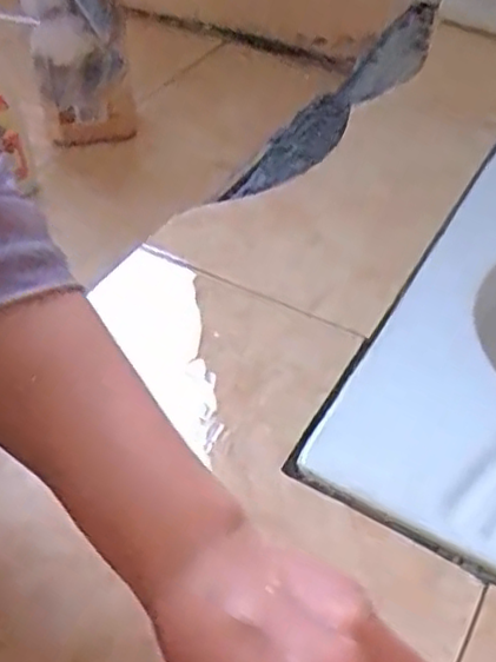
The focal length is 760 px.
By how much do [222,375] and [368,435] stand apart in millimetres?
95

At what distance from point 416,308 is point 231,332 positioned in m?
0.13

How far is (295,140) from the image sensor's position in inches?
26.53

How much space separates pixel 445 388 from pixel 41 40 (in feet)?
2.20

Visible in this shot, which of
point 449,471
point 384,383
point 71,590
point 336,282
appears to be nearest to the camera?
point 71,590

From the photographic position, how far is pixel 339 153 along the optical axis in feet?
2.21

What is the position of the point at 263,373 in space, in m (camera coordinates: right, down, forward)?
(0.009, 0.026, 0.471)

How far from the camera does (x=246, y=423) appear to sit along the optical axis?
443 millimetres

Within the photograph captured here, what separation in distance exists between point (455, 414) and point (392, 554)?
3.91 inches

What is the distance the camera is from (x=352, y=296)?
541 millimetres

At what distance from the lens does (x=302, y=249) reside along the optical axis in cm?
57.3

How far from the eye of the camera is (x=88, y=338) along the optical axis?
32.1 cm

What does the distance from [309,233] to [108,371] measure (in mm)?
304

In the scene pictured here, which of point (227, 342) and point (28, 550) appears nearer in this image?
point (28, 550)

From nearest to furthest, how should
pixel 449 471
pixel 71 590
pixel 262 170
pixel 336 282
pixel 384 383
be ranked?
pixel 71 590, pixel 449 471, pixel 384 383, pixel 336 282, pixel 262 170

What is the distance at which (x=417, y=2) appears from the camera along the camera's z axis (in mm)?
878

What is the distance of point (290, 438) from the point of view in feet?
1.44

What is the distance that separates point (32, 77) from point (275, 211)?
47.4 centimetres

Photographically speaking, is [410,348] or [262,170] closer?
[410,348]

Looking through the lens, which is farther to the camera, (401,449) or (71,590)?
(401,449)

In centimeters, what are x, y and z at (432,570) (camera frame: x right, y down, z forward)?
(9.1, 11.8, 38.7)

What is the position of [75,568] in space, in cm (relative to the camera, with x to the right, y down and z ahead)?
(-8.5, 11.7, 38.7)

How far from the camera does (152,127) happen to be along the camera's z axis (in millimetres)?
985
